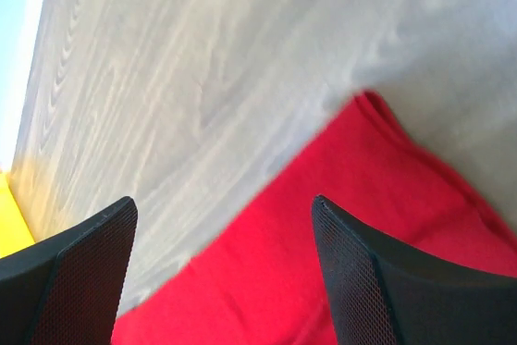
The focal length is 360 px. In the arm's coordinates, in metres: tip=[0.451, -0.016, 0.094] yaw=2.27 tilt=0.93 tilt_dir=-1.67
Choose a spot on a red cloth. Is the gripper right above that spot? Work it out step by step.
Red cloth: pixel (243, 312)
Where the gripper would land: (316, 166)
Gap right in the image ≈ -0.057 m
Gap up in the image ≈ -0.126 m
Image right, in the arm's axes = (cos(yaw), sin(yaw)) = (cos(2.27), sin(2.27)) = (-0.644, 0.765)
Image up, in the arm's axes = (-sin(yaw), cos(yaw)) = (-0.765, -0.644)
Move = gap right · image right + gap up · image up = -0.057 · (-0.644, 0.765) + (-0.126) · (-0.765, -0.644) = (0.133, 0.038) m
Target = tip + move = (0.451, -0.016) + (0.133, 0.038) = (0.584, 0.022) m
Distance to move = √(0.133² + 0.038²) = 0.138 m
Lined up (within 0.02 m)? 0.138 ≥ 0.02, so no
